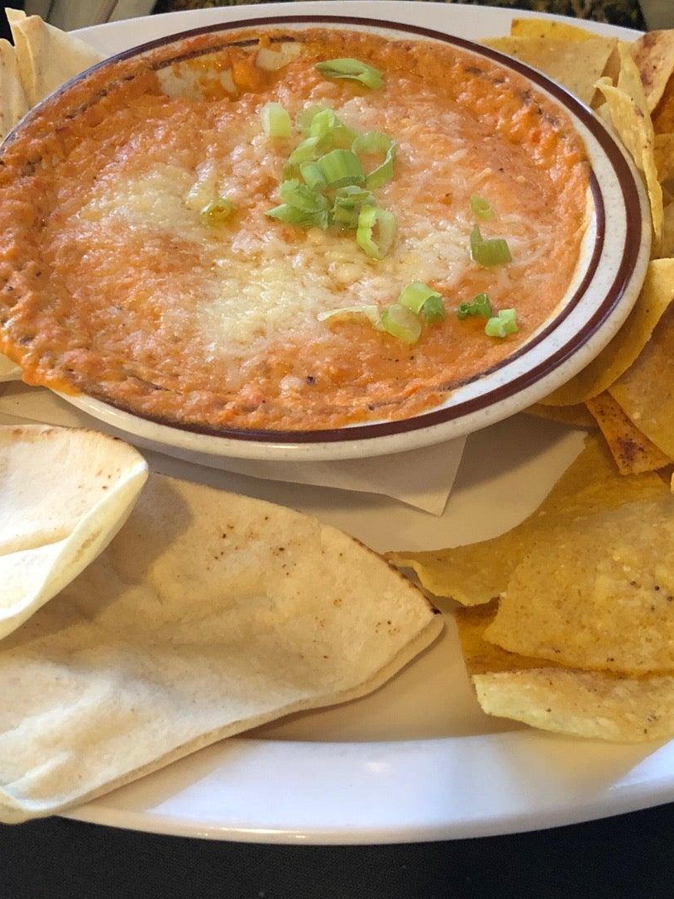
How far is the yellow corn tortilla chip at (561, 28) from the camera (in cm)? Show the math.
Endpoints: (510, 29), (602, 35)
Real size ≈ 3.0 cm
Size in the image = √((602 − 510)² + (35 − 29)²) = 92 px
Focal length ≈ 1390 px
Depth = focal length × real size ÷ size in the image = 1390 × 3.0 ÷ 92 = 45.3 cm
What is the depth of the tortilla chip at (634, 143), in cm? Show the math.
Endpoints: (596, 81), (661, 230)
Real size ≈ 4.5 cm
Size in the image = √((661 − 596)² + (230 − 81)²) = 163 px
Depth = focal length × real size ÷ size in the image = 1390 × 4.5 ÷ 163 = 38.4 cm
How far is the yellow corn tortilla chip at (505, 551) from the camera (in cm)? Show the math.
Endpoints: (434, 596), (646, 474)
Real size ≈ 5.7 cm
Size in the image = √((646 − 434)² + (596 − 474)²) = 245 px
Depth = focal length × real size ÷ size in the image = 1390 × 5.7 ÷ 245 = 32.3 cm
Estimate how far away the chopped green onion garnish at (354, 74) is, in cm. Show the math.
Endpoints: (315, 64), (383, 82)
Real size ≈ 2.2 cm
Size in the image = √((383 − 315)² + (82 − 64)²) = 70 px
Depth = focal length × real size ÷ size in the image = 1390 × 2.2 ÷ 70 = 43.7 cm
